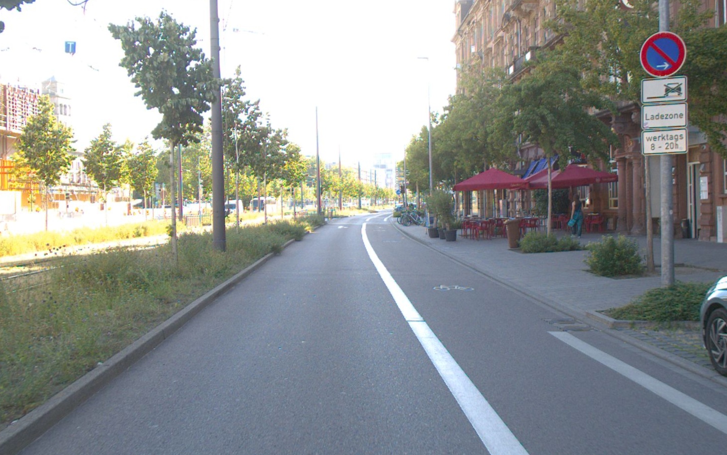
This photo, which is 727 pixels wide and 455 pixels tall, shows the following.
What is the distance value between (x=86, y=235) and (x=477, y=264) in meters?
22.5

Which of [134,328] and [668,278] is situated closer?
[134,328]

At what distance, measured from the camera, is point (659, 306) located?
10.6 m

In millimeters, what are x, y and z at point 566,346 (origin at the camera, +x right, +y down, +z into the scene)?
(2413, 1343, 9559)

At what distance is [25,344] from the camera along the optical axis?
846 cm

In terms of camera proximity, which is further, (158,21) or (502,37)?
(502,37)

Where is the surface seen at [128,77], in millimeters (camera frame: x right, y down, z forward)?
(-4908, -2987, 16541)

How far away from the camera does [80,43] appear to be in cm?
2121

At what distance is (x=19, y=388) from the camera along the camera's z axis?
6.19 meters

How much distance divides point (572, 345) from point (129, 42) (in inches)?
418

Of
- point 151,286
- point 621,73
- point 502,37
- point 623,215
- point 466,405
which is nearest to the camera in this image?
point 466,405

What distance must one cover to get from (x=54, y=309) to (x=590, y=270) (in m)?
12.1

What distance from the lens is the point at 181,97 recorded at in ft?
54.0

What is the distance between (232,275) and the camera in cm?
1731

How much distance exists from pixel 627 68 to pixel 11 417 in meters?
13.9

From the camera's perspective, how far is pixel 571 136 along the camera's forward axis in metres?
23.7

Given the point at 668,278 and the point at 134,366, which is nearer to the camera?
the point at 134,366

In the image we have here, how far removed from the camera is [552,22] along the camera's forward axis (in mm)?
17621

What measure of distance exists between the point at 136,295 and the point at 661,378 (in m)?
7.62

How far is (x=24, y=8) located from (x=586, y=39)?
13.0m

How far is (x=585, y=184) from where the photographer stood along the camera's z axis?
32.2 m

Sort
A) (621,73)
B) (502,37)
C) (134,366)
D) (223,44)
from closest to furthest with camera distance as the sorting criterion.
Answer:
(134,366)
(621,73)
(223,44)
(502,37)

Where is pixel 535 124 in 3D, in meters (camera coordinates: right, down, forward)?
(5.32, -3.05, 24.71)
